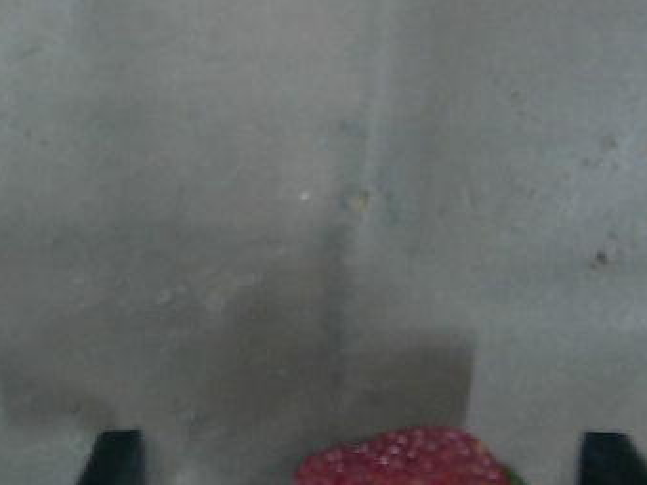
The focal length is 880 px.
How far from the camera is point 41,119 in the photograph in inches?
4.97

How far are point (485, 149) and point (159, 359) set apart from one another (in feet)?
0.205

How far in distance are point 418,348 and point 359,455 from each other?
0.021m

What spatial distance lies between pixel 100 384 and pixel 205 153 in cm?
4.1

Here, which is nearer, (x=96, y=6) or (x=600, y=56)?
(x=96, y=6)

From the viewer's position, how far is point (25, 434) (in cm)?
14.1

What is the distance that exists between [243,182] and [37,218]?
0.104 feet

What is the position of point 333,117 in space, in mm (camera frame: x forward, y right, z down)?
(136, 1, -19)

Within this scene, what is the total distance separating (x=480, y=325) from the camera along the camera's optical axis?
6.07 inches

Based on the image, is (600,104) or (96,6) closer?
(96,6)

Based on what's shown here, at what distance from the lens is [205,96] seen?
0.428 ft

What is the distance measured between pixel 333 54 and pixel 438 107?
0.019 meters

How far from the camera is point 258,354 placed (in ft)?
0.480

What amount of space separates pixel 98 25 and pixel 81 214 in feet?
0.093

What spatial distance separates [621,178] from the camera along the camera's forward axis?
0.496 feet

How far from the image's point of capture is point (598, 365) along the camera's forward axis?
0.162 meters

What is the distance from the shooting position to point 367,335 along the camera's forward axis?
0.491 feet

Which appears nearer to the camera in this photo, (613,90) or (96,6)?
(96,6)

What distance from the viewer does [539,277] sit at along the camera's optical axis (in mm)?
154

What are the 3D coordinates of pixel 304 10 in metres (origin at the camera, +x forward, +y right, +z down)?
(0.130, -0.003, -0.035)

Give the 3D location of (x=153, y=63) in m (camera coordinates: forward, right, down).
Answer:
(0.127, -0.025, -0.026)
